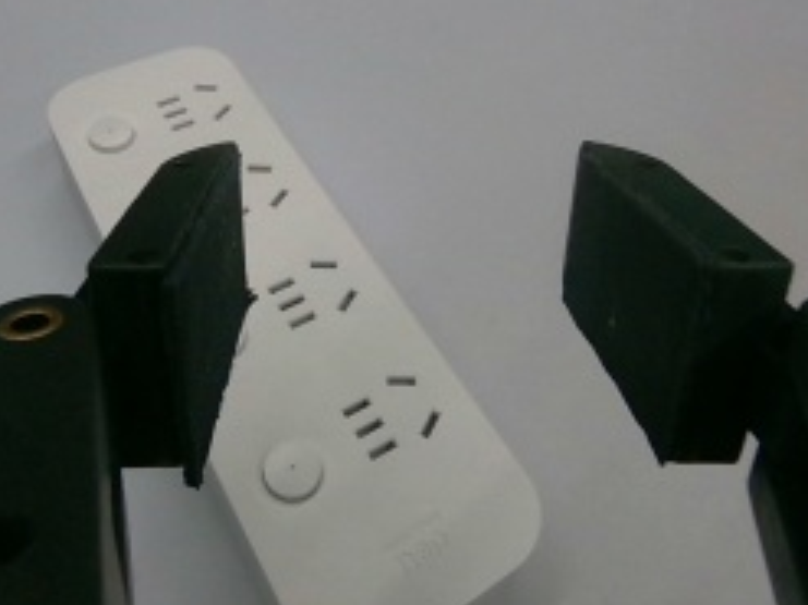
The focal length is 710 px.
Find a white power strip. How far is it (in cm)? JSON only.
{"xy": [377, 485], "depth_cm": 17.4}
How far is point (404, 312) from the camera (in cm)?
20.4
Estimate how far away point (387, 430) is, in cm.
18.3
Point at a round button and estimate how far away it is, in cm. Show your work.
Location: (296, 469)
Edges: (263, 472), (322, 472)
Apparent size = 322 - 263 = 59 px
Real size ≈ 1.4 cm
Distance from the camera = focal length * real size / apparent size = 710 * 1.4 / 59 = 16.8 cm
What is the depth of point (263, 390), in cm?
18.8
